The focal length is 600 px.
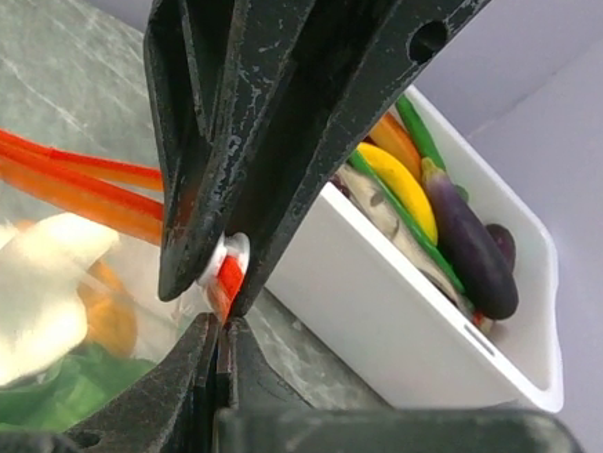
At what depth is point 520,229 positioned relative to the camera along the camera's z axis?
74.5 centimetres

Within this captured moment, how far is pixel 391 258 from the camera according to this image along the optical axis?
477 mm

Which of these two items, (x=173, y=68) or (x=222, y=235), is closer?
(x=222, y=235)

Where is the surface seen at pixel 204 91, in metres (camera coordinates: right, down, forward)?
(-0.023, -0.032, 0.143)

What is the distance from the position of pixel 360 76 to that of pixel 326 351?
1.601ft

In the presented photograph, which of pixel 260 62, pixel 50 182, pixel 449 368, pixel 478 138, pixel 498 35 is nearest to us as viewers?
pixel 260 62

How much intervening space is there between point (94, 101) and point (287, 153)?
0.48m

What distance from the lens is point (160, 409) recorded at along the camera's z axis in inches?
3.37

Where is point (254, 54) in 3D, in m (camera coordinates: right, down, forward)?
(-0.010, -0.035, 0.123)

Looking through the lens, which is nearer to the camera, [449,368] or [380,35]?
[380,35]

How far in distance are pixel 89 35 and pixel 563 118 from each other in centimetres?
59.1

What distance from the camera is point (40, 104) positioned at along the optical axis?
1.697ft

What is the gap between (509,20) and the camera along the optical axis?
0.77 meters

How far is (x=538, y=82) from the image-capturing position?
85.1 cm

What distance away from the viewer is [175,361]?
0.357ft

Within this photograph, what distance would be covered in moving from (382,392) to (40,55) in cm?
46.3

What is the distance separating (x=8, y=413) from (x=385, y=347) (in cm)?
38.5

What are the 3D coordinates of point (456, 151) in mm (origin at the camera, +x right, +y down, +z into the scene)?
(180, -88, 733)

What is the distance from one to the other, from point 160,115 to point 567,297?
64.9 cm

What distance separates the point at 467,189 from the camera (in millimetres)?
746

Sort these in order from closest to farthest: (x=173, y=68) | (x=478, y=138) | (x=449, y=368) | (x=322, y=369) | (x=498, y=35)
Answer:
(x=173, y=68), (x=449, y=368), (x=322, y=369), (x=498, y=35), (x=478, y=138)

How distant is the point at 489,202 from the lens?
74.8cm

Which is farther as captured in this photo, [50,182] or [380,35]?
[50,182]
